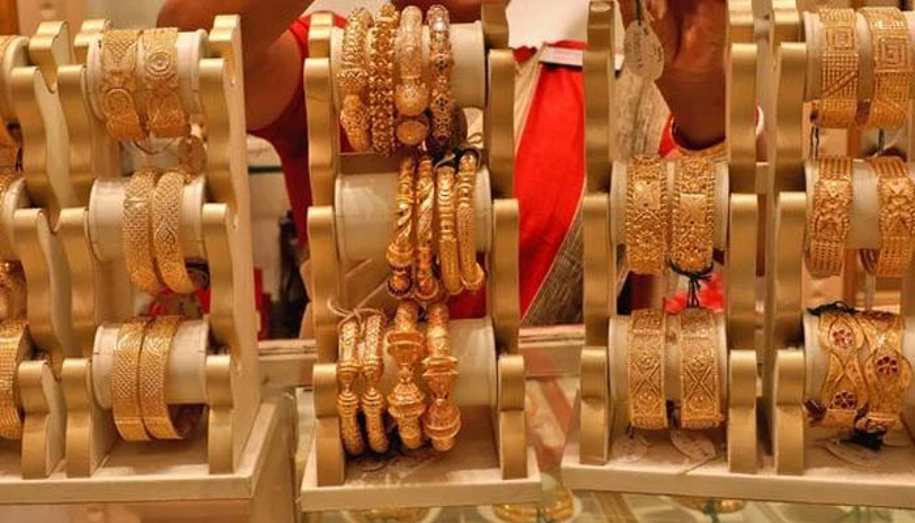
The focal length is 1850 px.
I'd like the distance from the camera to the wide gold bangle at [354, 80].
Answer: 36in
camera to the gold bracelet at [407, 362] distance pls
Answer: 37in
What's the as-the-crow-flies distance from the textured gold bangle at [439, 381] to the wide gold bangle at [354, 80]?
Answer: 6in
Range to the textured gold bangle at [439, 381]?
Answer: 37in
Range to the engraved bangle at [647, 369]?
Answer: 37in
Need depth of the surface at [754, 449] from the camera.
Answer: 37in
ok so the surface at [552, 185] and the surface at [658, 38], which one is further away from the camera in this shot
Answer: the surface at [552, 185]
